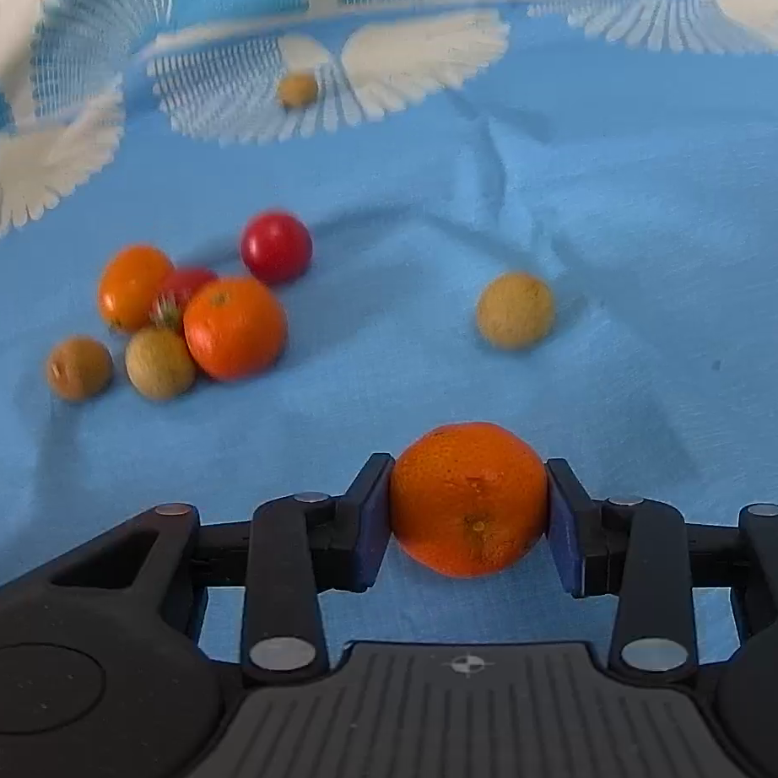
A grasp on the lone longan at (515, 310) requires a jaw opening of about 3 centimetres.
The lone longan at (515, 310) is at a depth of 20 centimetres.
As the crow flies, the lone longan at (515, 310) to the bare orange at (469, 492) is 9 centimetres.
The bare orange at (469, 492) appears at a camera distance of 12 centimetres.
